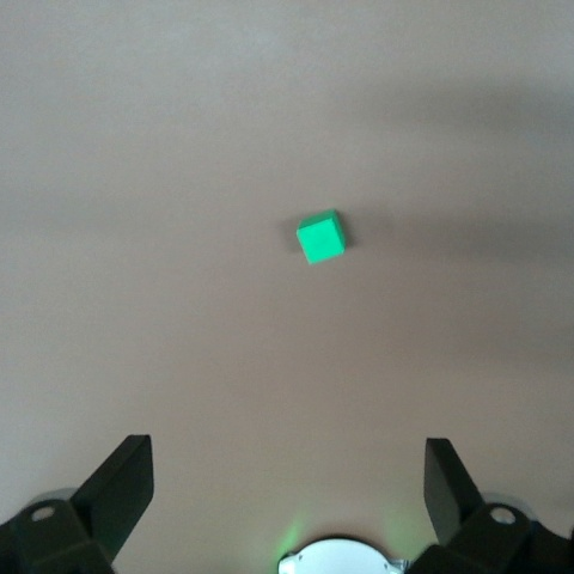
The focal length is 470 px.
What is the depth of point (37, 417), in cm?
60.9
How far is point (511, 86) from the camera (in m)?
0.39
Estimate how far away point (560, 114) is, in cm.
39.0
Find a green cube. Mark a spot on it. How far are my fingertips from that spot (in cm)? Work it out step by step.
Where the fingertips would meet: at (290, 467), depth ≈ 16.4 cm
Green cube: at (319, 232), depth ≈ 42.8 cm
Ahead = object depth - fingertip depth = 42.8 - 16.4 = 26.4 cm
Right of the fingertips ≈ 1.1 cm
Down from the fingertips ≈ -11.7 cm
Distance = √(ahead² + right² + down²) = √(26.4² + 1.1² + (-11.7)²) = 28.9 cm
